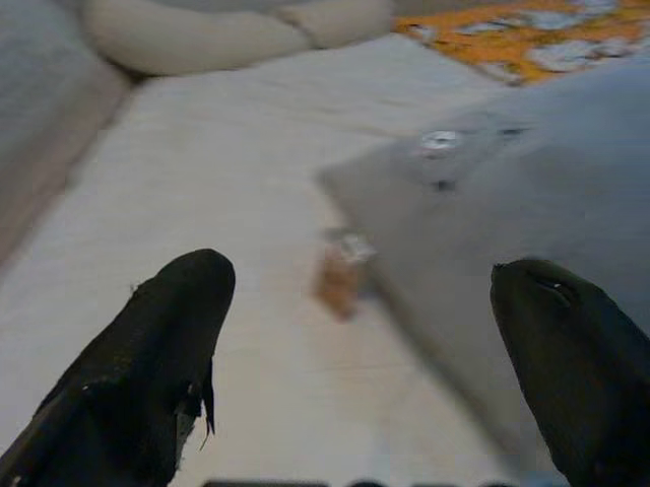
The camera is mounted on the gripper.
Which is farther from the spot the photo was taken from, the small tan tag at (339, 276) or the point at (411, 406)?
The small tan tag at (339, 276).
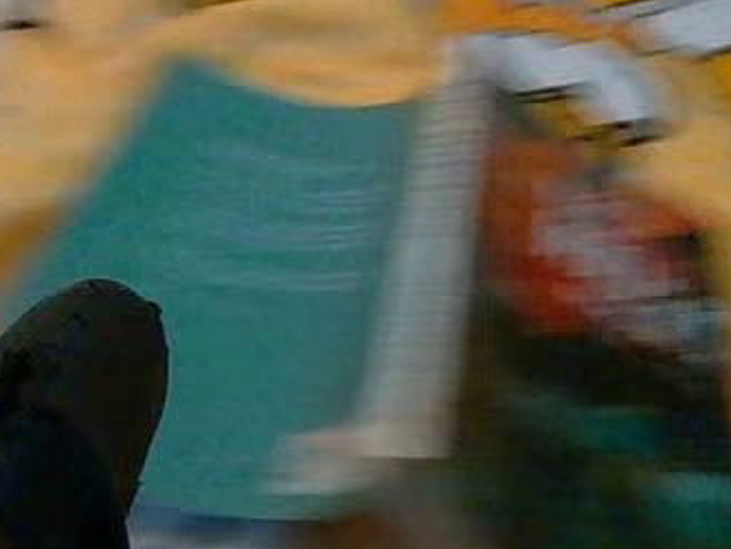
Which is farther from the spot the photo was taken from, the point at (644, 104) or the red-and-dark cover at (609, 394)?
The point at (644, 104).
